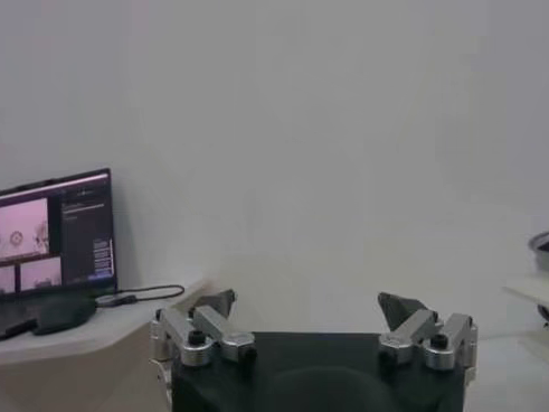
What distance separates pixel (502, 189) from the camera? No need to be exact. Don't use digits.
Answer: sixty-seven centimetres
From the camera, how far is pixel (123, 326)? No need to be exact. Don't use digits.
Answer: forty-seven centimetres
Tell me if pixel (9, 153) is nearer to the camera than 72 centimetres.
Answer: no
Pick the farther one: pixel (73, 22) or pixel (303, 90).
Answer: pixel (73, 22)
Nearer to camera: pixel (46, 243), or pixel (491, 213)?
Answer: pixel (491, 213)
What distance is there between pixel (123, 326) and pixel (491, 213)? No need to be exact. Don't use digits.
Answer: sixty-five centimetres
